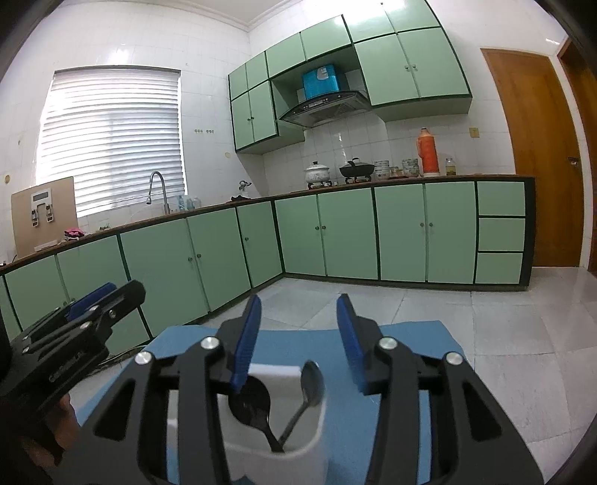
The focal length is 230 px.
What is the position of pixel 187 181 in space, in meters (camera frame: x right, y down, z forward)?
(-1.044, -0.583, 1.881)

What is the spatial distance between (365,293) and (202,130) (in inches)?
83.94

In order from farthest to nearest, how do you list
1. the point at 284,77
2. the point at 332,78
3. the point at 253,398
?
the point at 284,77 → the point at 332,78 → the point at 253,398

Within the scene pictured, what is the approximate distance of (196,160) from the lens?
1.95m

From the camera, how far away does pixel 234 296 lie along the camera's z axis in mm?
1694

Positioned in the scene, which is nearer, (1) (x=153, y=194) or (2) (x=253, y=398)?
(2) (x=253, y=398)

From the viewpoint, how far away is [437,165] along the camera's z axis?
1.26 metres

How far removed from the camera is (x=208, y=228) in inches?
59.39

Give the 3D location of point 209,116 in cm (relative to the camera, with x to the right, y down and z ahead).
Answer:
(-95.0, -134.4, 200.6)

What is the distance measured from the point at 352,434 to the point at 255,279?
1.77m

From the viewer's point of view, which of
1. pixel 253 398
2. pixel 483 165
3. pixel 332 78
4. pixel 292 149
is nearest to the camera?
pixel 253 398

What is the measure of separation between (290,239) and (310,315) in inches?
32.03

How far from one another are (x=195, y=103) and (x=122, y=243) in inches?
65.29

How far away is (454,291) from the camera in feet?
4.33

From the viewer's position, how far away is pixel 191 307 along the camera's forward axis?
1385 millimetres

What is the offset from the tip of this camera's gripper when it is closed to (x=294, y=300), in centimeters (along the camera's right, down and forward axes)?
(-4.8, 37.3, 155.7)

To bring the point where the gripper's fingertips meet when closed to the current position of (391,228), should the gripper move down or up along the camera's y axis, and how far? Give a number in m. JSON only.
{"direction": "up", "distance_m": 0.149}

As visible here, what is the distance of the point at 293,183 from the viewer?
2.50 meters

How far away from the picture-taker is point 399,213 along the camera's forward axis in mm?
1436

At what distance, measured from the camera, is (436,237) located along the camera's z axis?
131.9 cm

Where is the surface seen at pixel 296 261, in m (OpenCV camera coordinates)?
(-0.037, 0.145, 2.079)

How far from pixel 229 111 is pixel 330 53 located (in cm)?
130.7

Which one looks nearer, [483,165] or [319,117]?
[483,165]

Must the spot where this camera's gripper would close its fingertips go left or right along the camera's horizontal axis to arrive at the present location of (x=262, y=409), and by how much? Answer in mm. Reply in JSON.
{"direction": "left", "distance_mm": 29}

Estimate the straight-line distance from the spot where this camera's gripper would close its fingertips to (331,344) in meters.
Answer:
0.26

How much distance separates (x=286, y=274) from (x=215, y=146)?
150.6 cm
